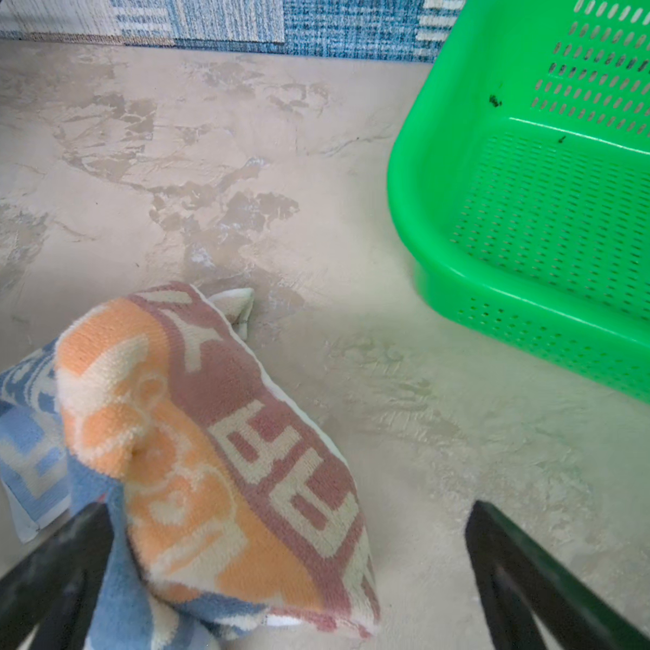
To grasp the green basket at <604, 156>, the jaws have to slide right.
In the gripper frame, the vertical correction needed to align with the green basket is 0.06 m up.
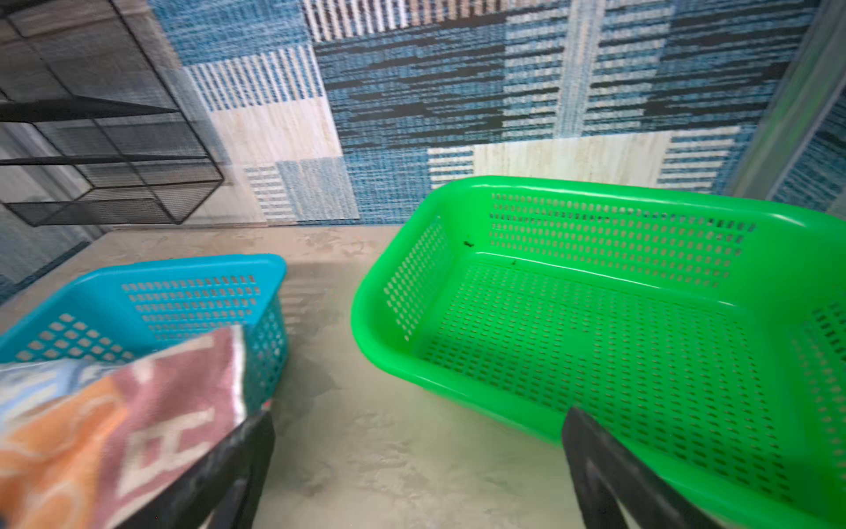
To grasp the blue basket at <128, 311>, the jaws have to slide left.
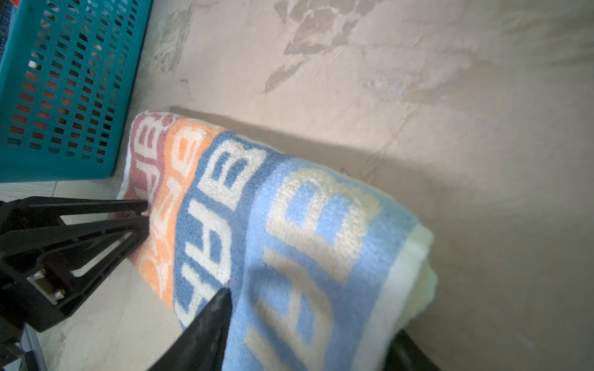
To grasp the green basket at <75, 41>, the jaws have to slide left.
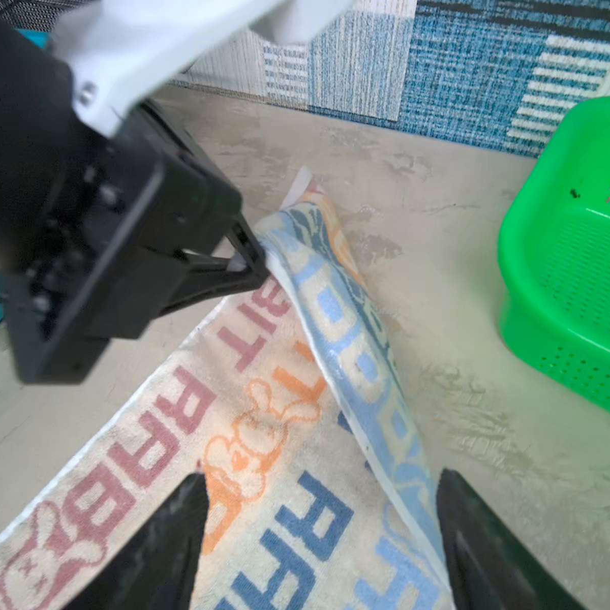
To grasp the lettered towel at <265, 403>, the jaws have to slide left.
